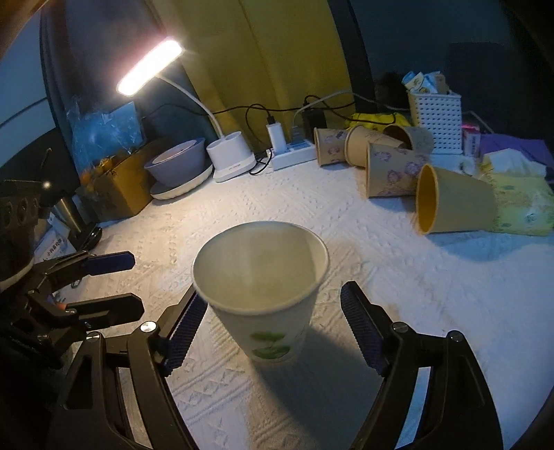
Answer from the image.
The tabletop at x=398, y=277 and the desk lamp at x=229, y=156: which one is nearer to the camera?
the tabletop
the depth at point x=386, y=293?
152 mm
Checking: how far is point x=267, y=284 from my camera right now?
140 mm
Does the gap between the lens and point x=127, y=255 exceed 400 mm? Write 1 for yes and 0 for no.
0
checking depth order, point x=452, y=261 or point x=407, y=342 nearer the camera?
point x=407, y=342
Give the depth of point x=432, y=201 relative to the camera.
182 mm
